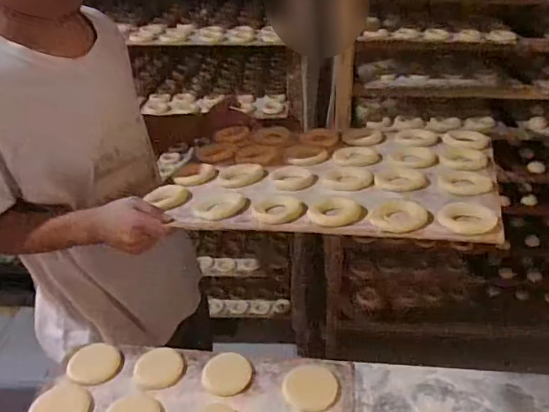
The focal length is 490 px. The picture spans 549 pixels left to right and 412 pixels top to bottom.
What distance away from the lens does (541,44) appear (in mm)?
1250

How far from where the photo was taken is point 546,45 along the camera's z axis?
1.26 meters

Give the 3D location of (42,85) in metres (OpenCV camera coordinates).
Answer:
(-0.359, -0.187, 0.792)

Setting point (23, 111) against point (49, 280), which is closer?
point (23, 111)

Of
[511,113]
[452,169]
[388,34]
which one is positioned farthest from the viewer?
[511,113]

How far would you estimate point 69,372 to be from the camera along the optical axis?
0.72 metres

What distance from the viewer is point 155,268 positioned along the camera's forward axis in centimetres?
101.4

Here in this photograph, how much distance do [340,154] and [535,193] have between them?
3.024 ft

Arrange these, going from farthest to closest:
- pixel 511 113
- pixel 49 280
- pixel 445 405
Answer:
1. pixel 511 113
2. pixel 49 280
3. pixel 445 405

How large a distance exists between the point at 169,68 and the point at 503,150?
1162mm

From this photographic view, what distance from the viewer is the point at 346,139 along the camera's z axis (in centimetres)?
101.9

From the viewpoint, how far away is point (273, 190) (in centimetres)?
82.7

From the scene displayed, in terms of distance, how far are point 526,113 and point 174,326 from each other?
109.2cm

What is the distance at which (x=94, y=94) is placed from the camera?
869mm

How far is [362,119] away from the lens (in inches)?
52.75

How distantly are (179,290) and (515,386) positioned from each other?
0.68 meters

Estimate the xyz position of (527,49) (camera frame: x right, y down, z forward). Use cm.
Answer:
(67.0, -41.5, 125.9)

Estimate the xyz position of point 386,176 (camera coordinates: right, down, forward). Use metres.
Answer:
(0.188, -0.050, 0.815)

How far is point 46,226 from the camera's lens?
853 mm

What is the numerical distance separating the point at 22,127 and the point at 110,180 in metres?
0.18

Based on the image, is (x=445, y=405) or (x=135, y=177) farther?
(x=135, y=177)

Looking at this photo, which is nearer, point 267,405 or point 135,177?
point 267,405

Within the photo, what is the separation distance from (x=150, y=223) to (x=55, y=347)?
39.8 centimetres
